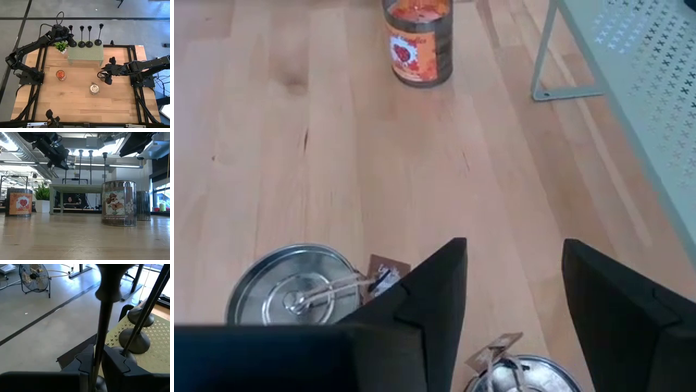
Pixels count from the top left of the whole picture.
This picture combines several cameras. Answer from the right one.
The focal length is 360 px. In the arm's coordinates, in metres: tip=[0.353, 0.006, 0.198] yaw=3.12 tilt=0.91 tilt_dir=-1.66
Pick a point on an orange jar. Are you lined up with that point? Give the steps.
Orange jar: at (420, 40)
Spot straight below the gripper: (477, 351)
Error right in the image ≈ -0.068 m
Error up in the image ≈ 0.297 m
Image right, in the arm's axes = (cos(yaw), sin(yaw)) = (cos(3.12), sin(3.12)) = (-1.000, 0.022)
Image up, in the arm's axes = (-sin(yaw), cos(yaw)) = (-0.022, -1.000)
Move = error right × image right + error up × image up = -0.068 × (-1.000, 0.022) + 0.297 × (-0.022, -1.000) = (0.061, -0.298) m
Goal = tip + move = (0.353, 0.006) + (0.061, -0.298) = (0.414, -0.292) m
Distance to move = √(0.061² + (-0.298)²) = 0.304 m
Lined up (within 0.02 m)? 0.304 ≥ 0.02, so no
